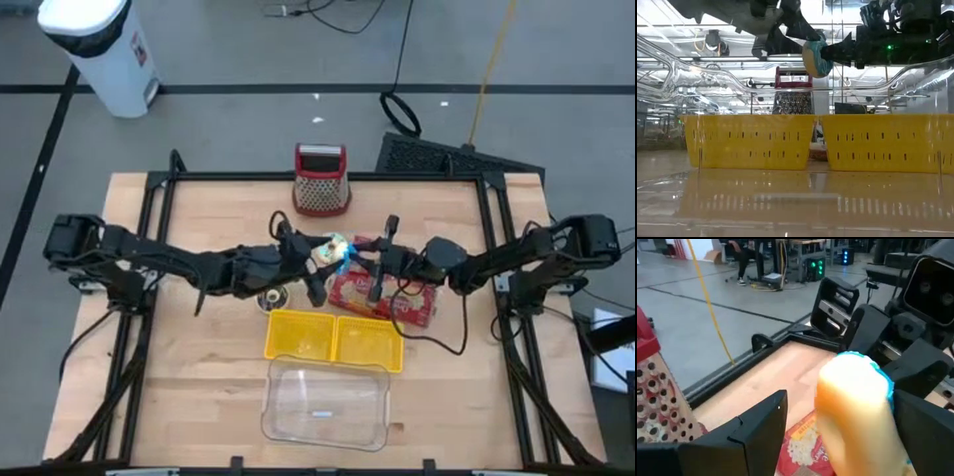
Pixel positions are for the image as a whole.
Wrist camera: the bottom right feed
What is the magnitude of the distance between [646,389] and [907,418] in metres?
0.232

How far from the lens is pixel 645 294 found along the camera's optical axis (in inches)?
165.62

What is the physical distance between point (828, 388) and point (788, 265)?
5.151m

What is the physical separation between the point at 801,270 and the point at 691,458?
16.127 feet

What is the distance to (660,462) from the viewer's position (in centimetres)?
3.9

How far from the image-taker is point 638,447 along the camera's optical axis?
39 millimetres

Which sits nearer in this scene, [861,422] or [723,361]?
[861,422]

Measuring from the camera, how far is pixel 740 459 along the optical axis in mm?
59

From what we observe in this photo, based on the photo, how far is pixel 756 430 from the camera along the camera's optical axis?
0.227 feet

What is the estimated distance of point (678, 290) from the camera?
4.149 metres

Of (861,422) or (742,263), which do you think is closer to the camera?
(861,422)

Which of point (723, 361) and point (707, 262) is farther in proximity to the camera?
point (707, 262)

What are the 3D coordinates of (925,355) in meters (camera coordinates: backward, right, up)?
(-0.137, 0.089, 0.001)

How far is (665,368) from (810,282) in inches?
194.19

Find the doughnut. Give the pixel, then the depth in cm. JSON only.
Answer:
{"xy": [859, 403], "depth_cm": 9.5}

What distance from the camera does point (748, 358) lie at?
542 mm

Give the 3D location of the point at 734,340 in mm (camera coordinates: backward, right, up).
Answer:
(-2606, -700, 205)

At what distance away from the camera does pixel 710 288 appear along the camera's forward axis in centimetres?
448.5
